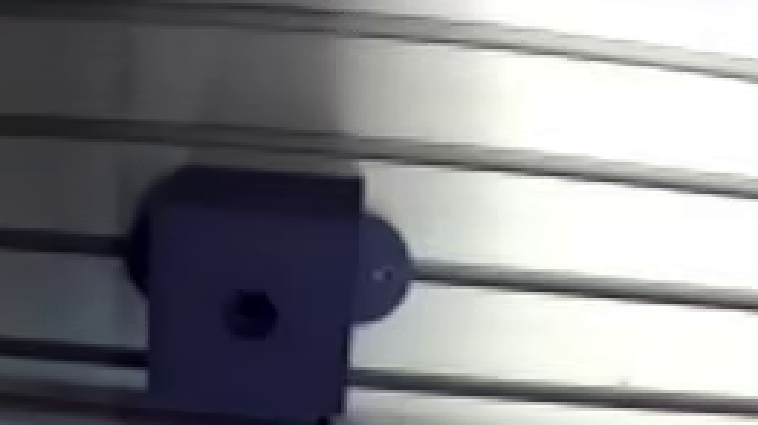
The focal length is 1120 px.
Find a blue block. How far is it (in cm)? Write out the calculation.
Pixel: (253, 229)
Opposite edges: (150, 290), (353, 300)
Size in the image = √((353 − 150)² + (300 − 290)²) = 203 px
Physical size ≈ 7.3 cm
Depth = focal length × physical size ÷ size in the image = 1120 × 7.3 ÷ 203 = 40.3 cm
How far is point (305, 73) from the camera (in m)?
0.437
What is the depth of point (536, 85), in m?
0.440
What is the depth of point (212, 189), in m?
0.411
